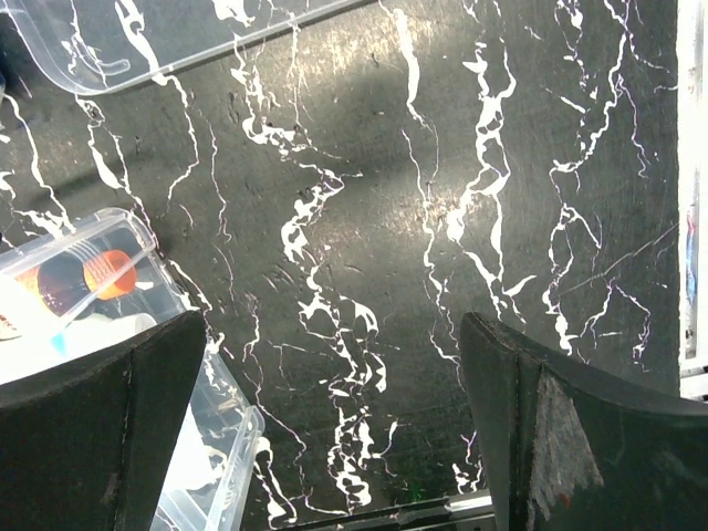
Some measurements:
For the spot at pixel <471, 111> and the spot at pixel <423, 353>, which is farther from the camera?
the spot at pixel <423, 353>
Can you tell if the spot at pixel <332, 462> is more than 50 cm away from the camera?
no
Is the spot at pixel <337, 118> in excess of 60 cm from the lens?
no
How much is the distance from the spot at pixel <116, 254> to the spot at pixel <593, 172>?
roughly 29.1 cm
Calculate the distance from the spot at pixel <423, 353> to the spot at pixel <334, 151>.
roughly 15.9 cm
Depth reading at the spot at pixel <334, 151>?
roughly 26.6 cm
